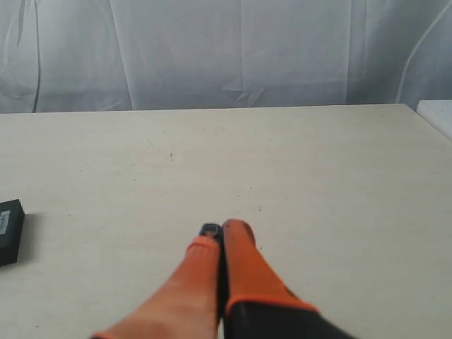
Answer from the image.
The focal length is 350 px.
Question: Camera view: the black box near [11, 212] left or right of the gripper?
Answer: Left.

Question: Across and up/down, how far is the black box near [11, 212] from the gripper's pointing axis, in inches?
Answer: Left by 9.3 in / down by 5.0 in.

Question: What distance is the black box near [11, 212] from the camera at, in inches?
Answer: Approx. 15.6 in.

